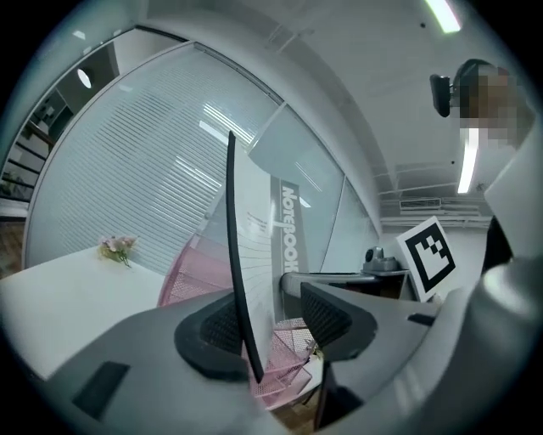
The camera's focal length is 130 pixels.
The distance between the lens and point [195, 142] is 575 mm.
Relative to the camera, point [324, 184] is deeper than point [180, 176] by 631 mm.
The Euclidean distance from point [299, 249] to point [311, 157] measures 1122 mm.
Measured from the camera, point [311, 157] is 1076 mm away.
